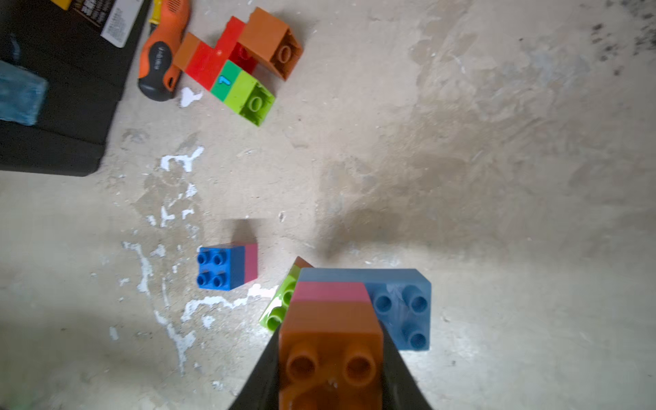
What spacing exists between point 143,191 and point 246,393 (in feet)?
0.950

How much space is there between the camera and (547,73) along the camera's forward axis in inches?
6.34

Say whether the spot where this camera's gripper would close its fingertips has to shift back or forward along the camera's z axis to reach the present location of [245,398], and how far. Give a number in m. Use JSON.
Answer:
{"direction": "back", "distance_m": 0.035}

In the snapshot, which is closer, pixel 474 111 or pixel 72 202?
pixel 474 111

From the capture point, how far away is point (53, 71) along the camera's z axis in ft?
0.736

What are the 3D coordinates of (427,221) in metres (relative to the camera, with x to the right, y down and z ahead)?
(0.078, 0.012, 0.179)

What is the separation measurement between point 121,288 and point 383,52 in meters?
0.369

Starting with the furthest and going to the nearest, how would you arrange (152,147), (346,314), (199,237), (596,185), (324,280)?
(152,147) > (199,237) > (596,185) > (324,280) > (346,314)

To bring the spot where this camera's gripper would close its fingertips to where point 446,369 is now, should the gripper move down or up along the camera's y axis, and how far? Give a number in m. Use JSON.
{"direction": "down", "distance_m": 0.064}

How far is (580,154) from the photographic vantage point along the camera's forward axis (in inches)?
6.06

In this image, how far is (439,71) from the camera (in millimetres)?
182

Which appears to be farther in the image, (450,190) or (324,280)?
(450,190)

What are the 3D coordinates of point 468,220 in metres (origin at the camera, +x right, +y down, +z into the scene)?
(0.106, 0.012, 0.171)

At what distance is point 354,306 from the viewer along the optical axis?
85 mm

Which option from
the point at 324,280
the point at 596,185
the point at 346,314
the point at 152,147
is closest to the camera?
the point at 346,314

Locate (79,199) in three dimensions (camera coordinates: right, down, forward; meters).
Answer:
(-0.325, -0.006, 0.302)

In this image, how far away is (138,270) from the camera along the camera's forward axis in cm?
26.6

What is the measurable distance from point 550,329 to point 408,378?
0.517ft

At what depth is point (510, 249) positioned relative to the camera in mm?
163

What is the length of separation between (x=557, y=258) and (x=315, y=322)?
0.586 ft

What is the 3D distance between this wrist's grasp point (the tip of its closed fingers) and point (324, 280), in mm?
22

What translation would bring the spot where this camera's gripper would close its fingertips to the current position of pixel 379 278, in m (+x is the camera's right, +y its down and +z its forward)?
(0.025, -0.017, 0.017)

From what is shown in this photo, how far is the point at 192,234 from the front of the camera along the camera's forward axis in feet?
0.805

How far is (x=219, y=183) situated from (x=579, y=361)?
1.018ft

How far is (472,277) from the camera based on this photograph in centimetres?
16.9

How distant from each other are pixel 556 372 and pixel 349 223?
6.54 inches
